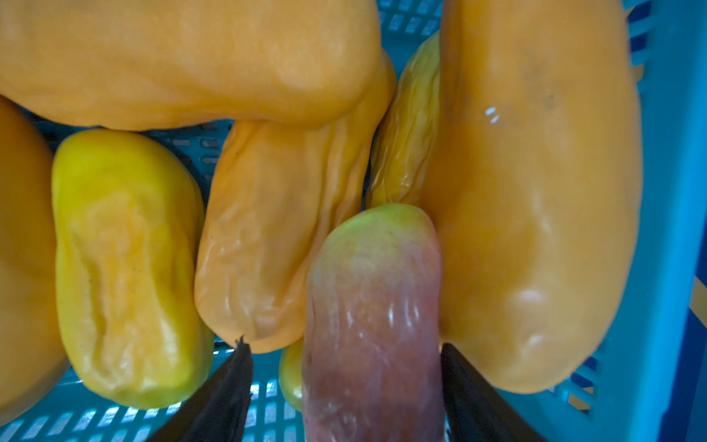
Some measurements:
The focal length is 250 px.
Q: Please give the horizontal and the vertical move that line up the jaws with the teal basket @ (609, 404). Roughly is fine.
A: 11 cm to the right, 3 cm down.
